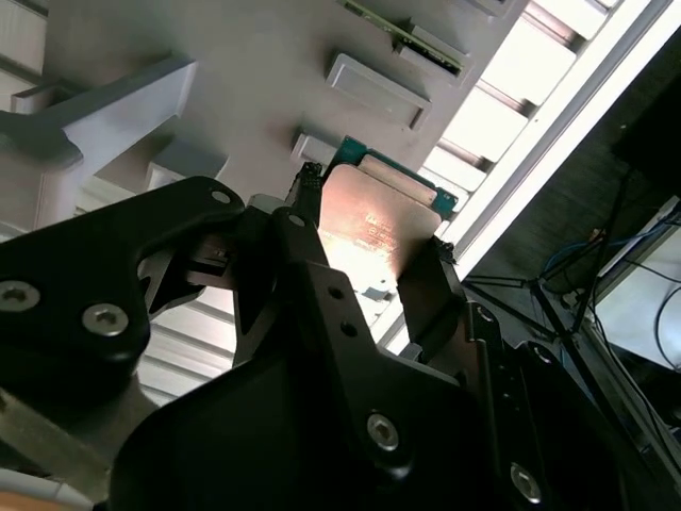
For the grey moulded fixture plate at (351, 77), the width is 1.8 cm.
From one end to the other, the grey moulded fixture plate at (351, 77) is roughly 5.8 cm.
